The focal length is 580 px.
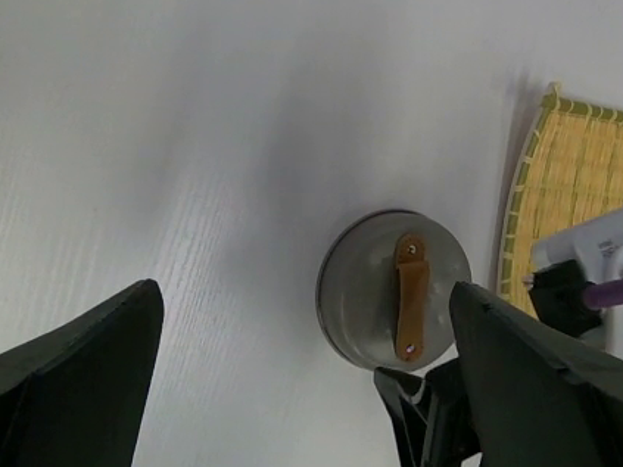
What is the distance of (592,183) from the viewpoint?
0.438 m

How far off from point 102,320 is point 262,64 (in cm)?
25.5

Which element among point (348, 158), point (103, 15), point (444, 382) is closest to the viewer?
point (444, 382)

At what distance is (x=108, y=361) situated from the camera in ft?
0.360

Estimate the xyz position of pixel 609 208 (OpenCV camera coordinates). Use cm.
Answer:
(23.5, -2.0, 44.8)

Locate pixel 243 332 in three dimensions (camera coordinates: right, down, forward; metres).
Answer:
(-0.042, 0.061, 0.356)

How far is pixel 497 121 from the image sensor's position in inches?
15.92

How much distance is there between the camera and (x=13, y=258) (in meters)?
0.305

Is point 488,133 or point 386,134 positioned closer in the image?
point 386,134

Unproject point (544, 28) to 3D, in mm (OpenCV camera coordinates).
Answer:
(169, -149, 409)

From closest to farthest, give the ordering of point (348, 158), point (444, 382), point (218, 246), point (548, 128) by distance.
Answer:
point (444, 382) → point (218, 246) → point (348, 158) → point (548, 128)

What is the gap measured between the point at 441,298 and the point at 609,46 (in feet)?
0.796

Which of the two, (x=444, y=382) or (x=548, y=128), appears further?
(x=548, y=128)

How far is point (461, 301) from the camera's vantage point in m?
0.142

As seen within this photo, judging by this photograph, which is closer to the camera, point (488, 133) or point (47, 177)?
point (47, 177)

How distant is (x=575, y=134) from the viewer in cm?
42.0

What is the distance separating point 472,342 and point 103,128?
24.8 cm

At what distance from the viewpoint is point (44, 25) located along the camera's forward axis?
29.6 centimetres

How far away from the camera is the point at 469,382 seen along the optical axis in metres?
0.135

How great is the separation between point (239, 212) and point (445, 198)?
14.6cm

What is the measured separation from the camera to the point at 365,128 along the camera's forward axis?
1.209ft

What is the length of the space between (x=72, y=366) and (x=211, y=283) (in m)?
0.251

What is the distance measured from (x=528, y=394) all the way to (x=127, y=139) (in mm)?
271
